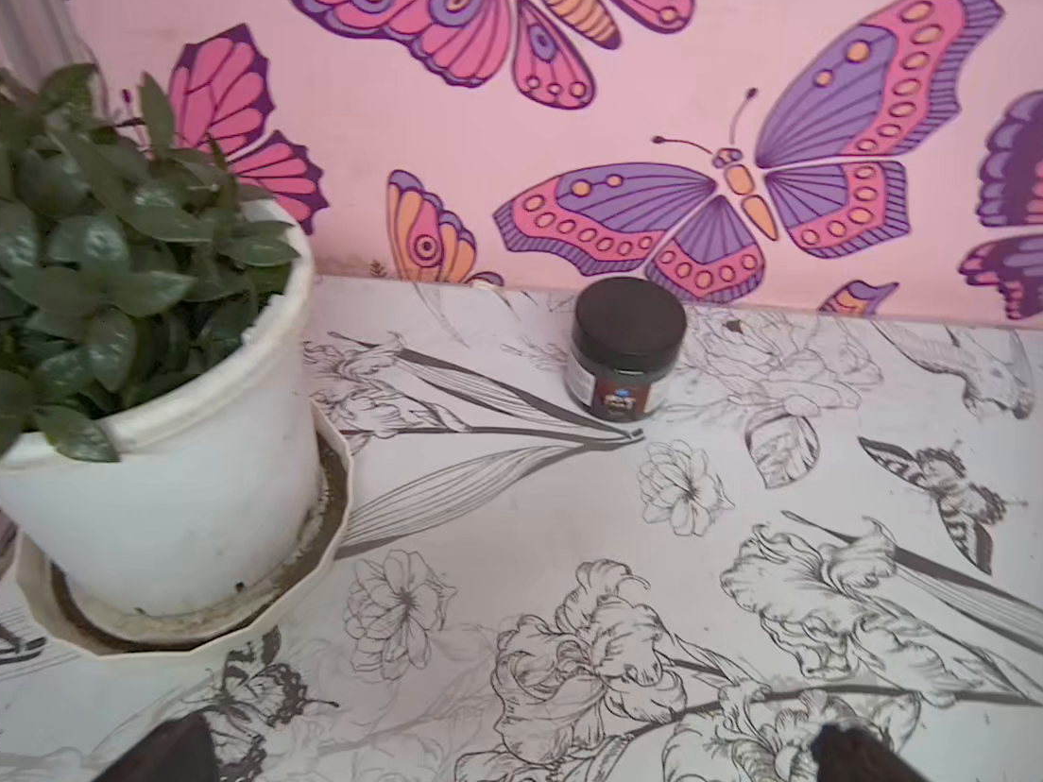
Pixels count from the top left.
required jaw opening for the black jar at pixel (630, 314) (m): 0.061
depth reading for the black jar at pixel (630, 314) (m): 0.379
